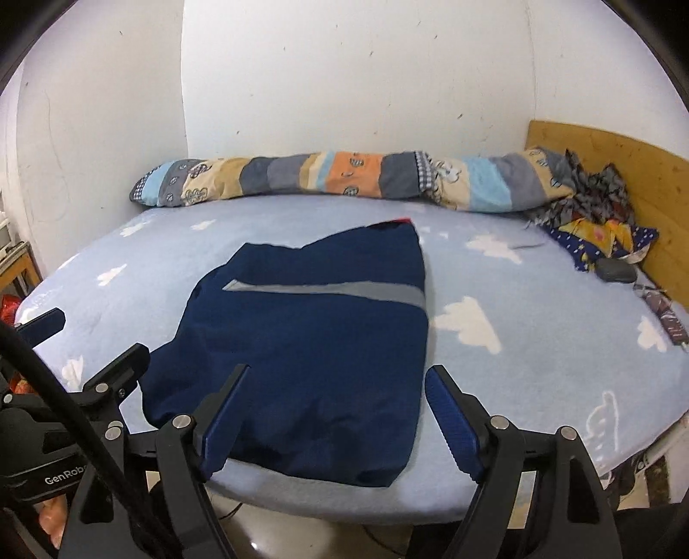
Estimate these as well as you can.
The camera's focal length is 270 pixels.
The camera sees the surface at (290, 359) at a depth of 23 cm.
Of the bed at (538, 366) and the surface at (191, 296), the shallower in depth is the bed at (538, 366).
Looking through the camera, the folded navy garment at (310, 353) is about 23 cm away.
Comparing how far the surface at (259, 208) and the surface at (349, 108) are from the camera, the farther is the surface at (349, 108).
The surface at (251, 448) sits 17 cm from the camera.
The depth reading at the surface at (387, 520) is 15 cm.
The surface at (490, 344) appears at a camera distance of 27 cm.
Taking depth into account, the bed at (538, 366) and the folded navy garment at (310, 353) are 26 cm apart.
